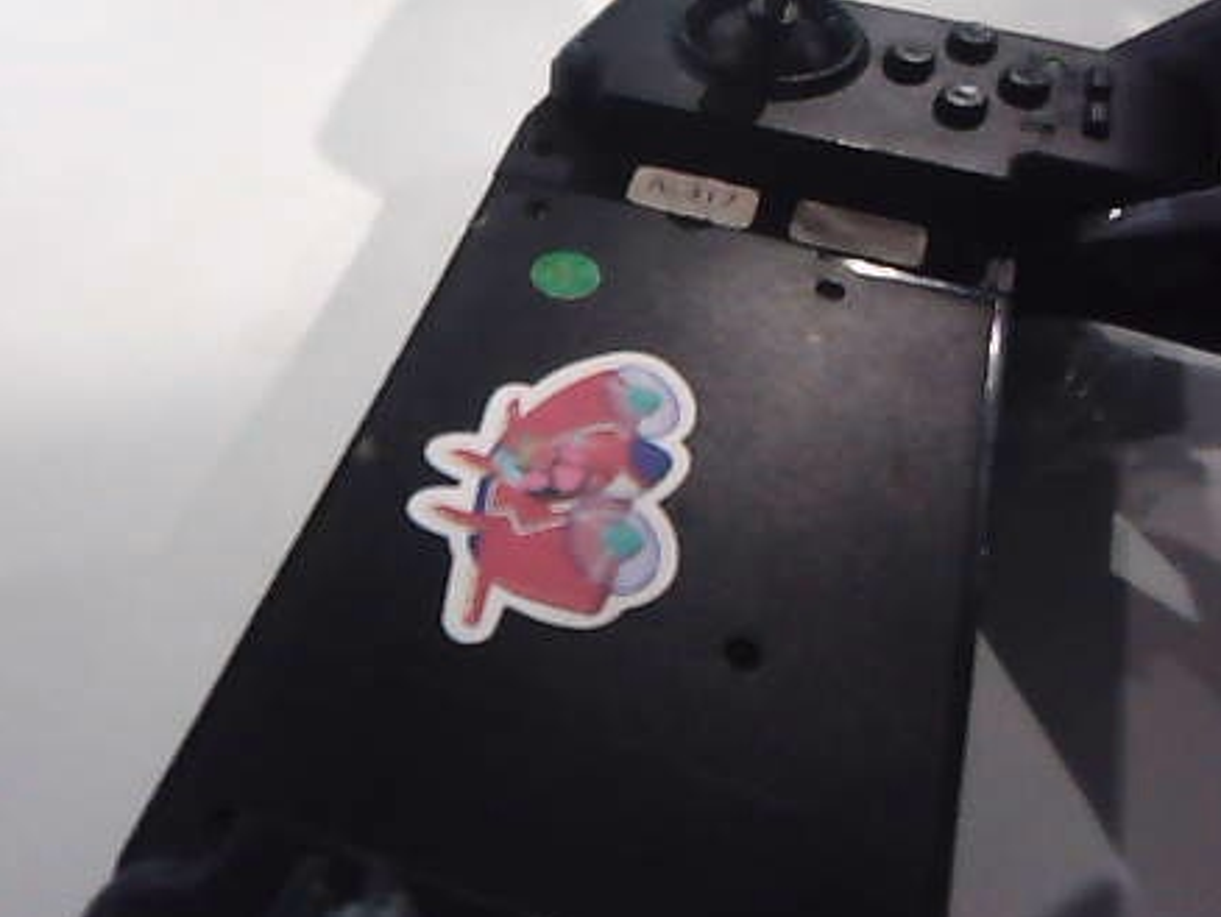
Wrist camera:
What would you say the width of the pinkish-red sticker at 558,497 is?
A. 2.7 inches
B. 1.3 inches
B
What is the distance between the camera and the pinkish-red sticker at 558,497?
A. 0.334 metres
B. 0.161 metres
B
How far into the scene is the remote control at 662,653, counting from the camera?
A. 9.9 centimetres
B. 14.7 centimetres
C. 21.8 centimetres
B
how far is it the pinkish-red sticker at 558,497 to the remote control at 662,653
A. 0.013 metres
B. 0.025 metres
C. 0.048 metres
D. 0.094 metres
B
